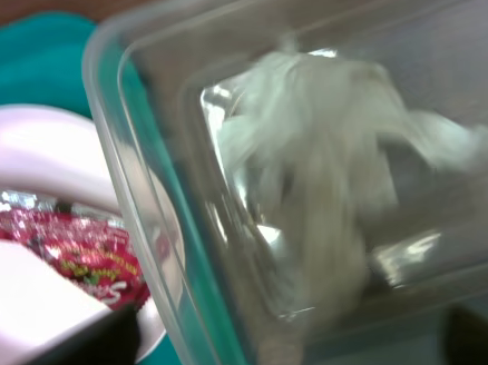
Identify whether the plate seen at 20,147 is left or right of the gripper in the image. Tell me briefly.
Easy: left.
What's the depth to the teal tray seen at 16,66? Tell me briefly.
Somewhere near 0.231 m.
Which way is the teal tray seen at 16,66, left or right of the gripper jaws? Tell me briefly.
Easy: left.
